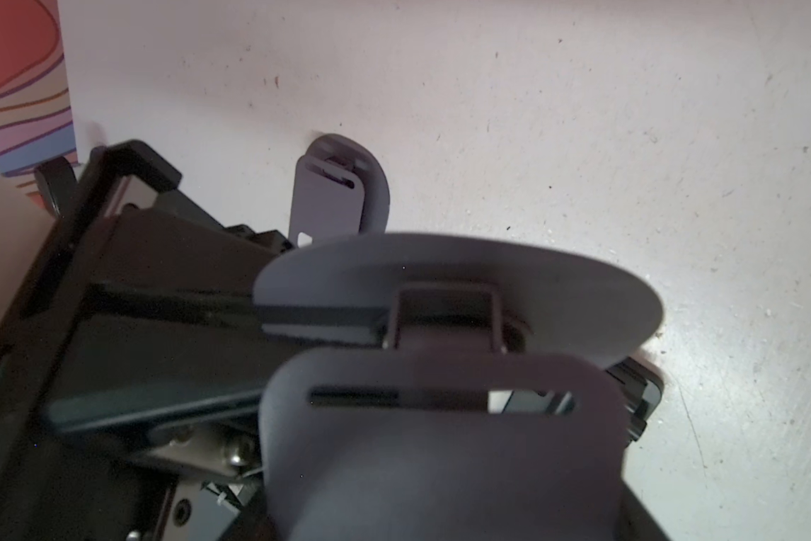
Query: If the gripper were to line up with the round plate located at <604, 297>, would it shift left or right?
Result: Right.
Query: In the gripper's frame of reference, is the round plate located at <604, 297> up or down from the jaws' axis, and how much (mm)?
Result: Up 31 mm.
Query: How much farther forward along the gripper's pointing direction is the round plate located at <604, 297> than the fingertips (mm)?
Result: 20 mm.
